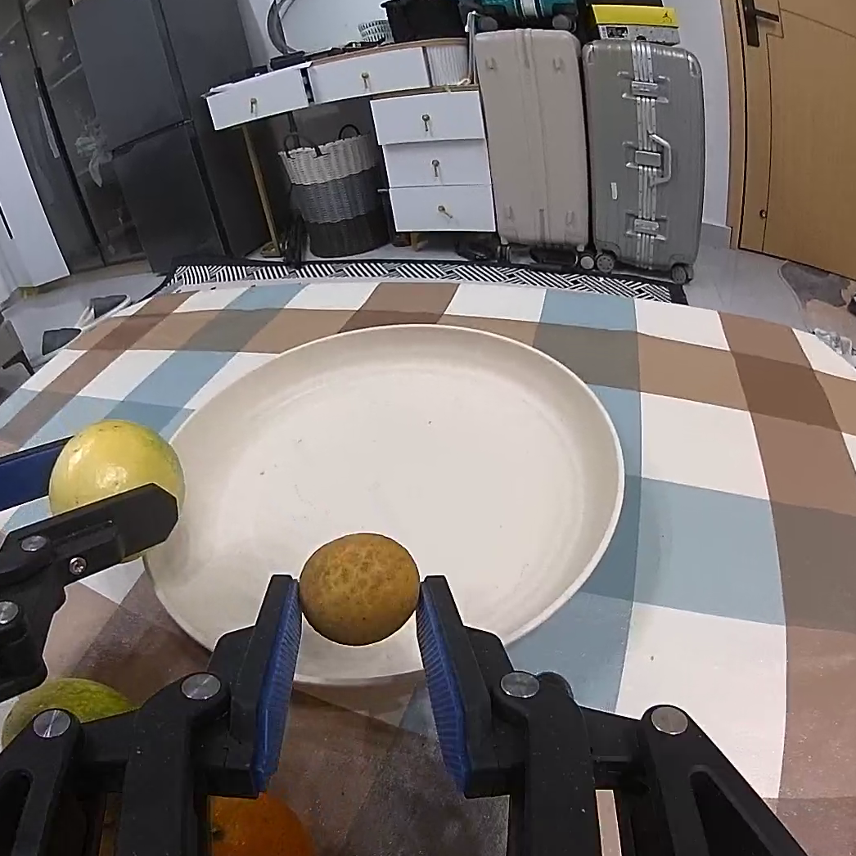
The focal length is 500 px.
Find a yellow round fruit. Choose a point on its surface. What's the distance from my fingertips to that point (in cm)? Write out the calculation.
Where the fingertips would meet: at (361, 606), depth: about 12.9 cm
Yellow round fruit: at (358, 583), depth: about 10.8 cm
Ahead = object depth - fingertip depth = 10.8 - 12.9 = -2.1 cm
Right of the fingertips: about -0.1 cm
Down from the fingertips: about -1.1 cm
Distance = sqrt(ahead^2 + right^2 + down^2) = sqrt((-2.1)^2 + (-0.1)^2 + (-1.1)^2) = 2.4 cm
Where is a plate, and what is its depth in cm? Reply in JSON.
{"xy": [457, 443], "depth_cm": 22.1}
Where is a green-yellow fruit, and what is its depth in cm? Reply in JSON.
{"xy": [85, 698], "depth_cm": 12.2}
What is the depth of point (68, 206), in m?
2.156
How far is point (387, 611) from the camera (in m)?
0.109
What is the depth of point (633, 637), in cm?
14.3
